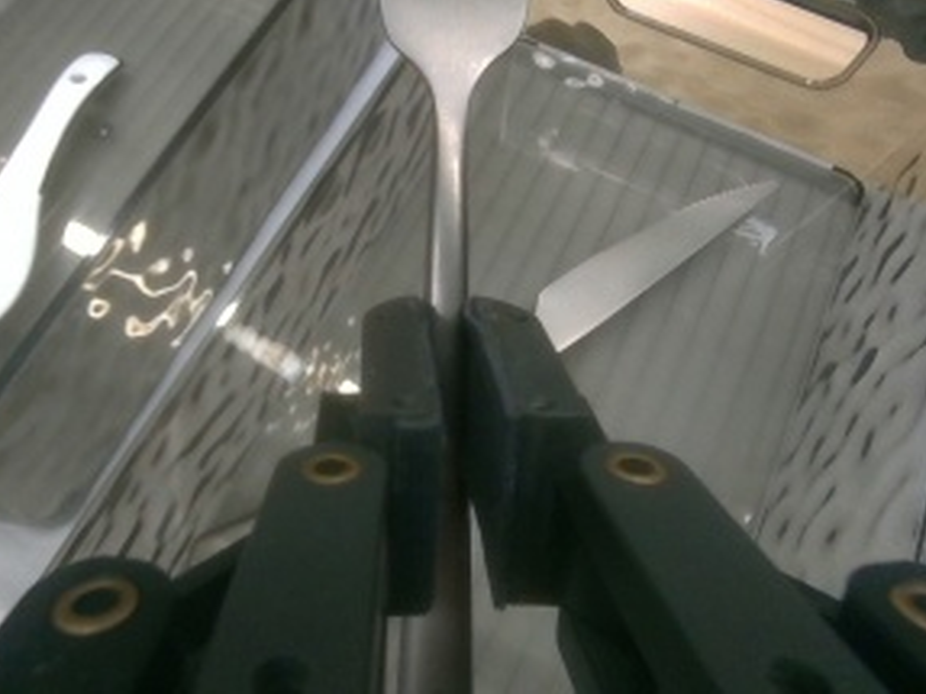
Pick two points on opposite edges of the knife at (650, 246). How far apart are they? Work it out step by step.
Physical size: about 1.8 cm
Edge pixels: (639, 231), (669, 273)
Apparent size = sqrt((669 - 639)^2 + (273 - 231)^2) = 52 px
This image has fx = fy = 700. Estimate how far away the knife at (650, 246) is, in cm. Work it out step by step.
Distance = focal length * physical size / apparent size = 700 * 1.8 / 52 = 24.2 cm
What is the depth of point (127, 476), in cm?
14.3
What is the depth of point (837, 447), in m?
0.191
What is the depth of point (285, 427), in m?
0.224
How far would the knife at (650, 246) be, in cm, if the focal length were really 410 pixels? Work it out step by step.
Distance = focal length * physical size / apparent size = 410 * 1.8 / 52 = 14.2 cm
